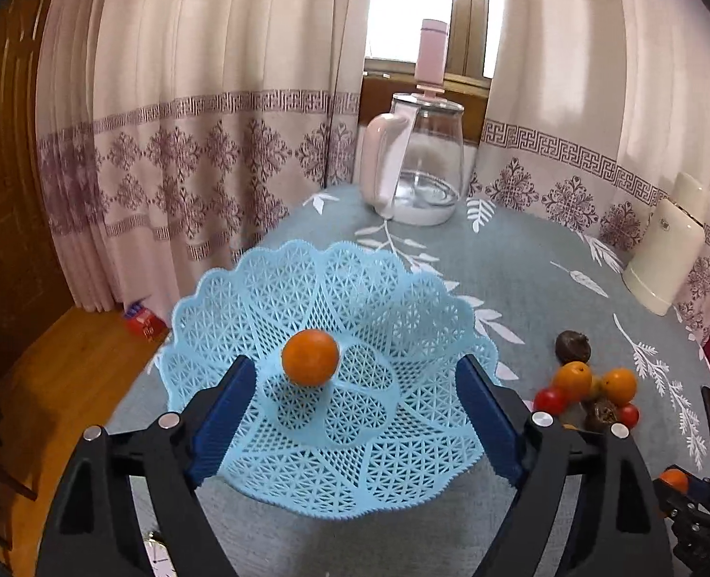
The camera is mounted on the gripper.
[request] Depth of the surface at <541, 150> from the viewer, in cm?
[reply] The depth is 48.8 cm.
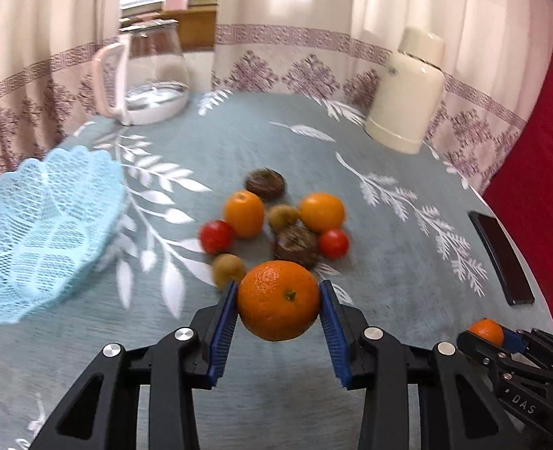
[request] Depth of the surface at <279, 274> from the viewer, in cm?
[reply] The depth is 10.8 cm.
